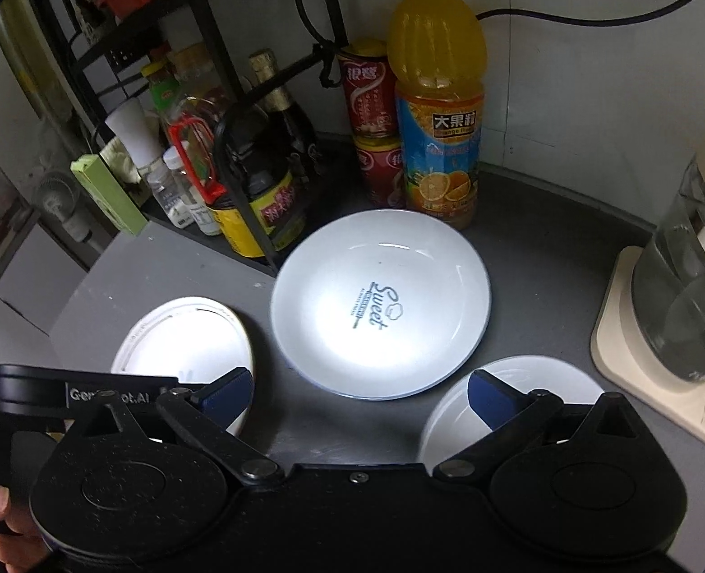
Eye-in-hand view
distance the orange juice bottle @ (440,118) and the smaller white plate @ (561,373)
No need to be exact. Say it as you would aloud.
twenty-three centimetres
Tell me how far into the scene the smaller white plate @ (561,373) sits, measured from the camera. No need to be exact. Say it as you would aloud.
twenty-three centimetres
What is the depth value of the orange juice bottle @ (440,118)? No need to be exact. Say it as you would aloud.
twenty-four centimetres
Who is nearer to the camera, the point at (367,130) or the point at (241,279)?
the point at (367,130)
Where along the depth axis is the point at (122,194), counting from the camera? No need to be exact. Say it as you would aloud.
forty-four centimetres
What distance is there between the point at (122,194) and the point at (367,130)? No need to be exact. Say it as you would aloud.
forty-one centimetres
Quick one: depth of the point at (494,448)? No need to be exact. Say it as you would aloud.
six centimetres
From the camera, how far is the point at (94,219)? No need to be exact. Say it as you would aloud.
one hundred six centimetres
